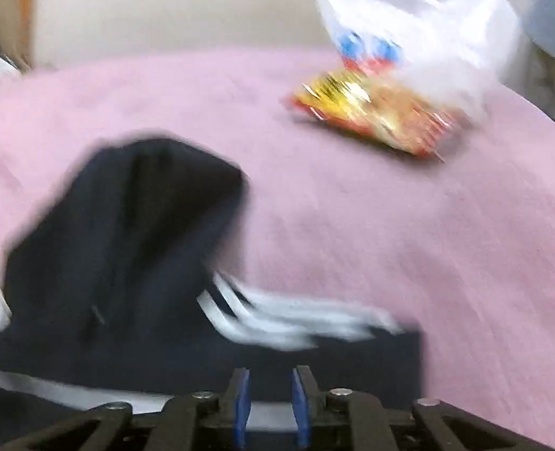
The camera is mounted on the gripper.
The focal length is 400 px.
Operator: Which is nearer to the camera, would you say: the white plastic bag @ (406, 34) or the red-yellow snack packet @ (369, 116)? Reply in plain English.
Robot: Of the white plastic bag @ (406, 34) and the red-yellow snack packet @ (369, 116), the camera is closer to the red-yellow snack packet.
Operator: Does the jacket @ (140, 248) or the spot at pixel (461, 350) sit farther from the camera? Reply in plain English.
Robot: In this photo, of the jacket @ (140, 248) and the spot at pixel (461, 350), the more distant one is the jacket @ (140, 248).
Operator: Distance from camera: which is greater, the spot at pixel (507, 303) or the spot at pixel (470, 398)? Reply in plain English.
Robot: Of the spot at pixel (507, 303) and the spot at pixel (470, 398), the camera is farther from the spot at pixel (507, 303).
Operator: Depth to the spot at pixel (273, 33), please. Report lengths in centimeters. A rough figure will do. Reply in plain English.
Robot: The distance from the camera to the spot at pixel (273, 33) comes out to 157 centimetres.
Operator: Can you tell how far the spot at pixel (529, 317) is from the camera in centimeters? A rough figure will do. Reply in plain English.
Robot: The distance between the lens and the spot at pixel (529, 317) is 30 centimetres.
Operator: The spot at pixel (353, 49) or the spot at pixel (130, 287), which one's closer? Reply in plain English.
Robot: In the comparison between the spot at pixel (130, 287) and the spot at pixel (353, 49), the closer to the camera is the spot at pixel (130, 287).
Operator: Estimate how far the jacket @ (140, 248) lies from the white plastic bag @ (406, 34) in the physical scene. Report lengths in centimeters. A rough figure will do. Reply in plain English.
Robot: A straight line from the white plastic bag @ (406, 34) to the jacket @ (140, 248) would be 69 centimetres long.
